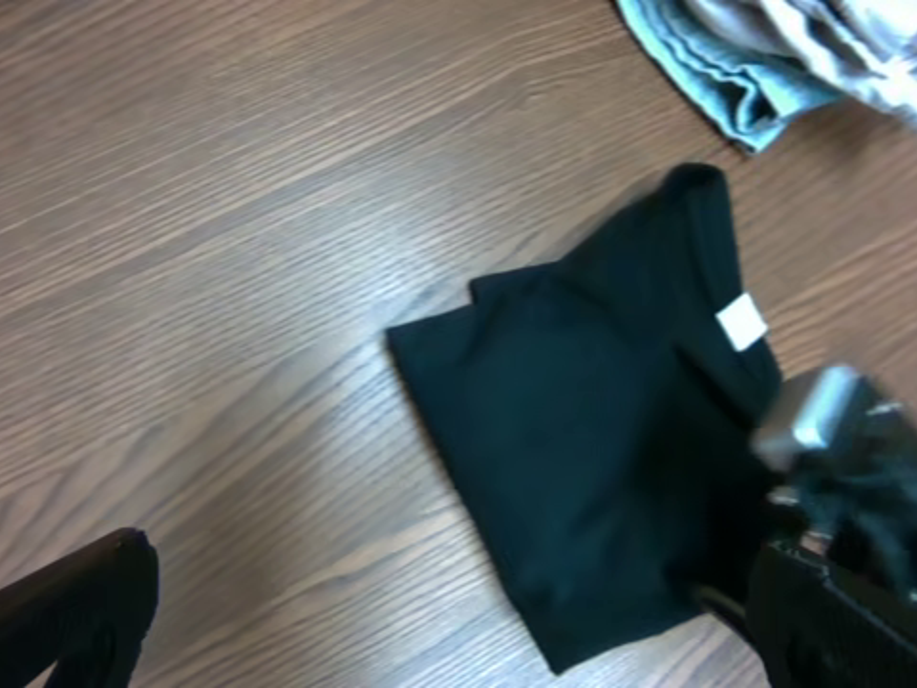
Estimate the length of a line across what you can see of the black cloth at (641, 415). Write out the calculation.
Physical size ≈ 20.7 cm
Opposite edges: (465, 501), (770, 353)
Apparent size = √((770 − 465)² + (501 − 353)²) = 339 px
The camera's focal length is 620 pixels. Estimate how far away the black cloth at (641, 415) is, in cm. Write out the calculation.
Depth = focal length × physical size / apparent size = 620 × 20.7 / 339 = 37.9 cm
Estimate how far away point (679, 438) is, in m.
0.358
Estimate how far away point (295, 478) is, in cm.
36.3
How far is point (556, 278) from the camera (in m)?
0.383
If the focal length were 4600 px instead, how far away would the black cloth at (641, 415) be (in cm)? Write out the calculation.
Depth = focal length × physical size / apparent size = 4600 × 20.7 / 339 = 280.9 cm
